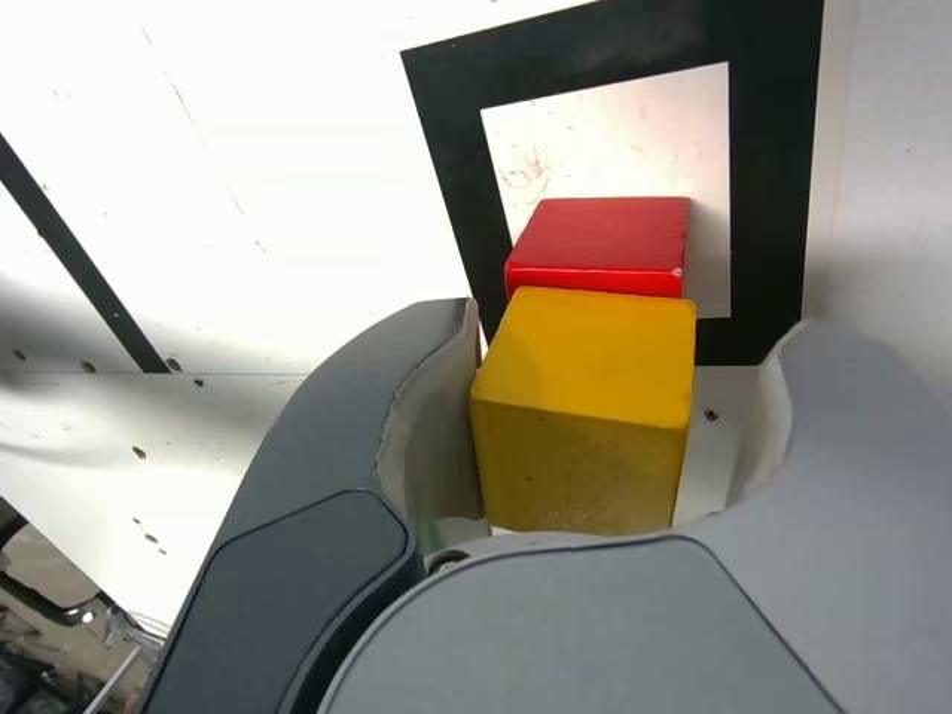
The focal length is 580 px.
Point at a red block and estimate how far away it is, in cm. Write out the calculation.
Pixel: (609, 240)
Edges: (513, 249), (685, 246)
Apparent size = √((685 − 513)² + (249 − 246)²) = 172 px
True size ≈ 4.0 cm
Distance from the camera = focal length × true size ÷ apparent size = 580 × 4.0 ÷ 172 = 13.5 cm
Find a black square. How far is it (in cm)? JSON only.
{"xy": [766, 179], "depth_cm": 14.4}
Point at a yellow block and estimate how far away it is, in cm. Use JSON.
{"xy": [573, 393], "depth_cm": 10.7}
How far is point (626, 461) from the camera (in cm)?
10.6
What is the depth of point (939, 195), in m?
0.134
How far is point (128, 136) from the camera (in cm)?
19.9
